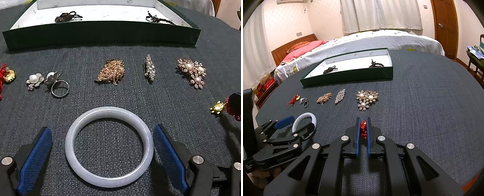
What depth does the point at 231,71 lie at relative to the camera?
0.229m

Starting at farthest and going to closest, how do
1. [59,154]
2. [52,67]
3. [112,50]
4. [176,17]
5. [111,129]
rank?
[176,17] → [112,50] → [52,67] → [111,129] → [59,154]

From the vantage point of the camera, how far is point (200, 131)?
14.2 cm

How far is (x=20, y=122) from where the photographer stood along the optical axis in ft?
0.407

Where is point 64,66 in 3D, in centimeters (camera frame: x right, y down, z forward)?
(-6.9, -3.8, 18.1)

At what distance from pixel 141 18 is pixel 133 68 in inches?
7.24

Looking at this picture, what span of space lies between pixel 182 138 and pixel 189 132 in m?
0.012

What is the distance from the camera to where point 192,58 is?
0.761 feet

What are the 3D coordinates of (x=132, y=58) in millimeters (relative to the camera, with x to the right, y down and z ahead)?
(17, -53, 207)

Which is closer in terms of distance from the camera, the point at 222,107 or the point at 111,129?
the point at 111,129

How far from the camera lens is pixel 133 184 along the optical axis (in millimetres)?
105

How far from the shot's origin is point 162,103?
0.161 meters

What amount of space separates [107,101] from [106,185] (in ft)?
0.271

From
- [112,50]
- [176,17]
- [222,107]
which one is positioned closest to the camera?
[222,107]

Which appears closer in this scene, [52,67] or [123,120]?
[123,120]

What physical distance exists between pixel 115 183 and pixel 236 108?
0.136 meters

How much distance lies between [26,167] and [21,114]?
3.24 inches

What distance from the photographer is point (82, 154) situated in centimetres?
11.6

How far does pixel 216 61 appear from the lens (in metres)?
0.241

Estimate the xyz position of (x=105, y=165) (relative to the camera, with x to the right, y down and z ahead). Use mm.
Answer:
(-10, 53, 113)

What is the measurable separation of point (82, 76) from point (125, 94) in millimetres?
53

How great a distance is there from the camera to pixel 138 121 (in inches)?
5.17

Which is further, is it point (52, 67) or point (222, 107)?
point (52, 67)
